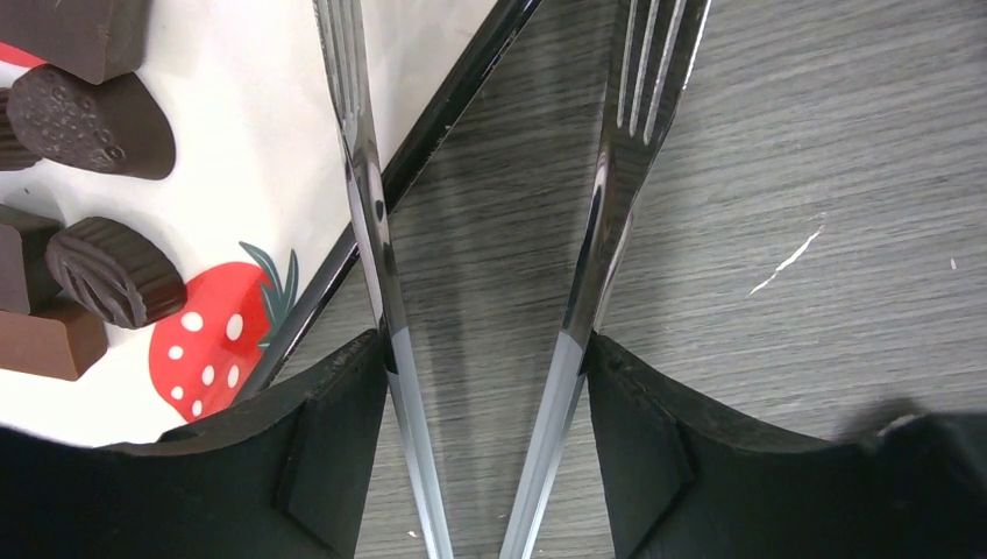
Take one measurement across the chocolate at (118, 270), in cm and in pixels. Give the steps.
True span ≈ 2.4 cm
Edge pixels: (84, 305), (148, 241)
Span in pixels = √((148 - 84)² + (305 - 241)²) = 91 px
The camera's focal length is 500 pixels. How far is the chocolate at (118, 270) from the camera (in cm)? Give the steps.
Distance = focal length · true span / span in pixels = 500 · 2.4 / 91 = 13.2 cm
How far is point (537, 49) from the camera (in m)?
0.122
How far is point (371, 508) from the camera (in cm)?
18.9
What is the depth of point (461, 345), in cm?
15.7
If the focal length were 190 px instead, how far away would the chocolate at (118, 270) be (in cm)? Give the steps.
Distance = focal length · true span / span in pixels = 190 · 2.4 / 91 = 5.0 cm
